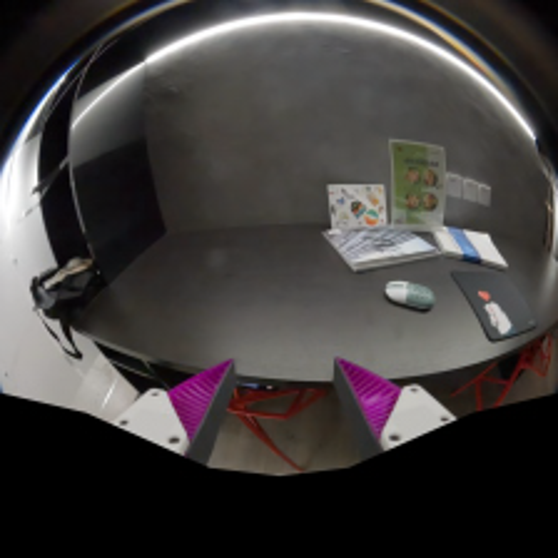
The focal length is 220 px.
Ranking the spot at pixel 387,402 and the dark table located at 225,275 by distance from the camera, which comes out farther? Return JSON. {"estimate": "dark table located at 225,275"}
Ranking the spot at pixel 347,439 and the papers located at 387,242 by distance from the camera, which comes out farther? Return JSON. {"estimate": "spot at pixel 347,439"}
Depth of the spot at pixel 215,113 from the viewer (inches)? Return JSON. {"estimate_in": 23}
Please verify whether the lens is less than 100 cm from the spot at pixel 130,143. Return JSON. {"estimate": true}
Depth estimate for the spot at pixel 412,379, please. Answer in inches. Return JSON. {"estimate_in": 10}
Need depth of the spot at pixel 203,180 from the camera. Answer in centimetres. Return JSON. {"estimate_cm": 74}
